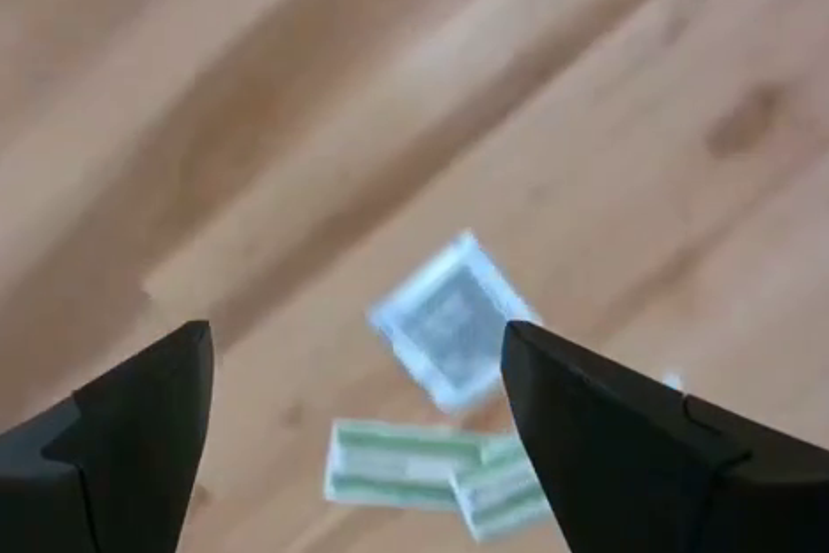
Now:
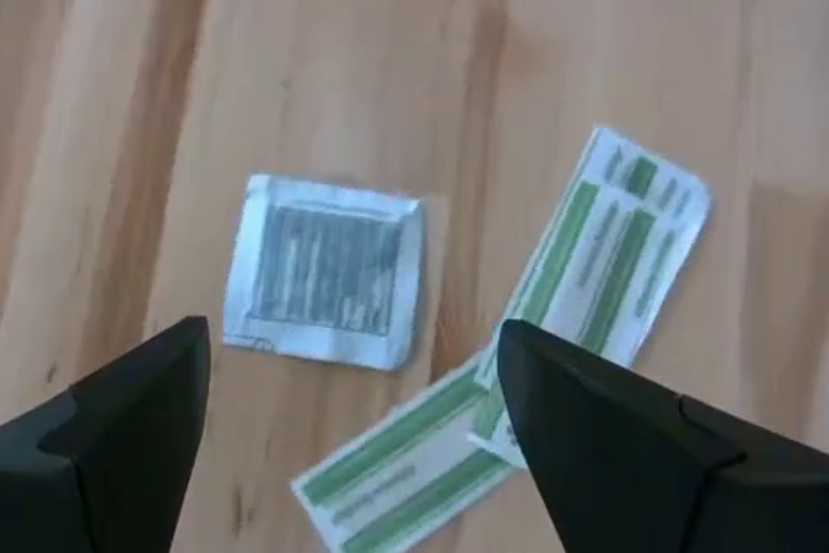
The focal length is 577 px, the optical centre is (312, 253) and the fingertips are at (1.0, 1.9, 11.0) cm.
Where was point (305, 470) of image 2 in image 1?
[348, 422]
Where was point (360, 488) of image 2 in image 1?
[370, 453]
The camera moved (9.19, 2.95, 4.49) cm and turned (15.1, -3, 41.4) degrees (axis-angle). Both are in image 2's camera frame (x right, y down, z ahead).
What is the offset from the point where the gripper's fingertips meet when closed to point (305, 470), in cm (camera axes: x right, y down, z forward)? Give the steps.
Same point in image 1: (348, 422)
Lens distortion: small
With the camera's turn undone = (348, 422) rotated by (-15.1, 3, -41.4) degrees = (554, 505)
Parallax in x = 554 - 305 = 249 px
Pixels from centre = 554 - 312 = 242 px
Depth = (focal length * move right - pixels from centre * move ahead) / parallax = (577 * 9.19 - 242 * 4.49) / 249 = (5302.63 - 1086.58) / 249 = 4216.05 / 249 = 16.9 cm
Right of the camera = (x - centre x) * depth / focal length = (305 - 312) * 16.9 / 577 = -0.2 cm
Down from the camera = (y - centre y) * depth / focal length = (470 - 253) * 16.9 / 577 = 6.4 cm
Offset = (right, down, depth) - fingertips = (-0.2, 6.4, 16.9) - (1.0, 1.9, 11.0) = (-1.2, 4.5, 5.9) cm
If I closed now, would that point be between the fingertips? no
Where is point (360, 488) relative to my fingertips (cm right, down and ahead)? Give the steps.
Same point in image 1: (370, 453)
Lens distortion: small
With the camera's turn undone = (370, 453) rotated by (-15.1, 3, -41.4) degrees = (598, 517)
Parallax in x = 598 - 360 = 238 px
Pixels from centre = 598 - 312 = 286 px
Depth = (focal length * move right - pixels from centre * move ahead) / parallax = (577 * 9.19 - 286 * 4.49) / 238 = (5302.63 - 1284.14) / 238 = 4018.49 / 238 = 16.9 cm
Right of the camera = (x - centre x) * depth / focal length = (360 - 312) * 16.9 / 577 = 1.4 cm
Down from the camera = (y - centre y) * depth / focal length = (488 - 253) * 16.9 / 577 = 6.9 cm
Offset = (right, down, depth) - fingertips = (1.4, 6.9, 16.9) - (1.0, 1.9, 11.0) = (0.4, 5.0, 5.9) cm
If I closed now, would that point be between the fingertips? no
